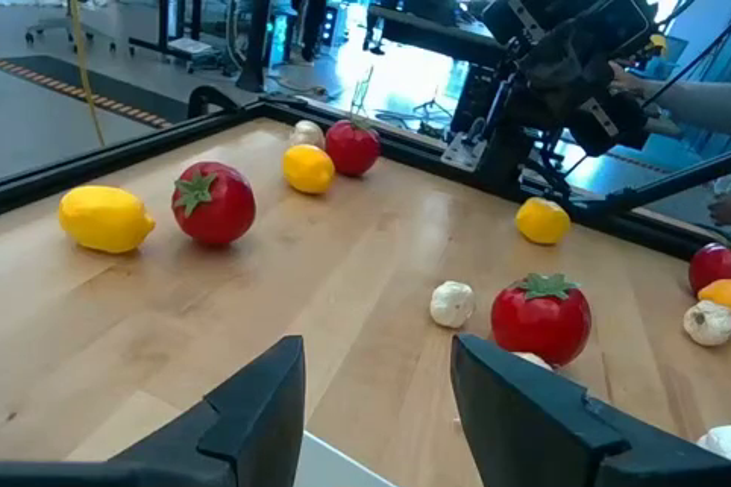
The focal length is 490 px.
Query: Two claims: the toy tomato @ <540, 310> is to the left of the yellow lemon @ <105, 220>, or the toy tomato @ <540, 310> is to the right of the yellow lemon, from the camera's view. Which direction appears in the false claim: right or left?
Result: Left
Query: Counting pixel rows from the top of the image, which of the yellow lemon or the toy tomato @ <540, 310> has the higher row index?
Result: The toy tomato
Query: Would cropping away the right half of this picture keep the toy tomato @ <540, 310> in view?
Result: No
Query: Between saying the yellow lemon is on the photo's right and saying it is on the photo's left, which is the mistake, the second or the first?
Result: The first
